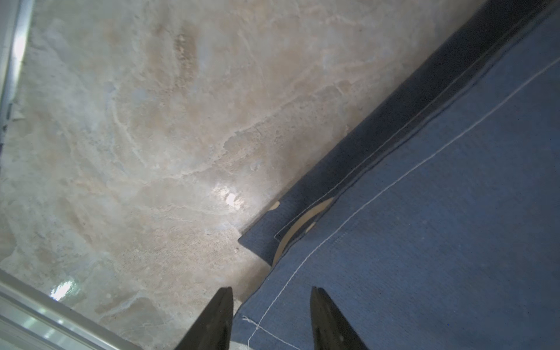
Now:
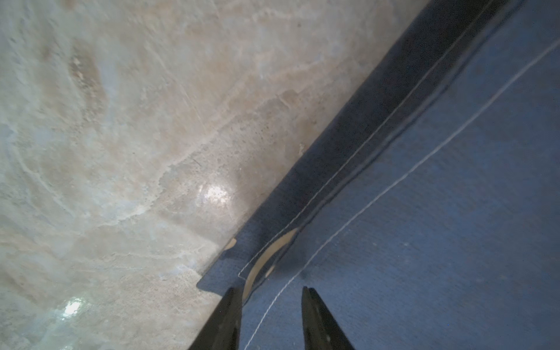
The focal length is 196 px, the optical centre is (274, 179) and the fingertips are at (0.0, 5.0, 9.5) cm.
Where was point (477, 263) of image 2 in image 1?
[483, 248]
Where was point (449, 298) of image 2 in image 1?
[455, 280]
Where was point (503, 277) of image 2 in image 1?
[505, 264]
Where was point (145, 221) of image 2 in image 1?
[204, 178]
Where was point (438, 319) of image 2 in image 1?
[444, 300]
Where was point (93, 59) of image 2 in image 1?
[195, 38]
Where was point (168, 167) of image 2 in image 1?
[234, 133]
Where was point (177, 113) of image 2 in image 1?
[251, 88]
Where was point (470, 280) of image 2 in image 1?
[475, 264]
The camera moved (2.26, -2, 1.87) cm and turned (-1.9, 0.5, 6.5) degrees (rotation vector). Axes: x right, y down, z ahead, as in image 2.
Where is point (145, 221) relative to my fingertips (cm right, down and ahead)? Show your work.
Same point in image 1: (204, 178)
Lens distortion: small
With the camera's turn undone = (204, 178) rotated by (1.9, -0.5, -6.5) degrees = (202, 180)
Parallax in x = 202 - 145 = 57 px
Pixels from centre = 202 - 274 = -72 px
Depth = (focal length · move right - pixels from centre · move ahead) / parallax = (196 · 2.26 - (-72) · 1.87) / 57 = (442.96 - (-134.64)) / 57 = 577.6 / 57 = 10.1 cm
Right of the camera ≈ -6.6 cm
Down from the camera ≈ 2.0 cm
From the fingertips = (right, down, depth) - fingertips = (-6.6, 2.0, 10.1) - (0.0, 5.0, 9.5) = (-6.6, -3.0, 0.6) cm
Would closing now pinch that exact spot? no
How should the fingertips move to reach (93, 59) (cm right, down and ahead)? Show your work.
Same point in image 1: (195, 38)
Lens distortion: small
With the camera's turn undone = (195, 38) rotated by (1.9, -0.5, -6.5) degrees = (175, 38)
Parallax in x = 175 - 93 = 82 px
Pixels from centre = 175 - 274 = -99 px
Depth = (focal length · move right - pixels from centre · move ahead) / parallax = (196 · 2.26 - (-99) · 1.87) / 82 = (442.96 - (-185.13)) / 82 = 628.09 / 82 = 7.7 cm
Right of the camera ≈ -7.1 cm
Down from the camera ≈ -4.4 cm
From the fingertips = (right, down, depth) - fingertips = (-7.1, -4.4, 7.7) - (0.0, 5.0, 9.5) = (-7.1, -9.4, -1.8) cm
Would closing now pinch that exact spot? no
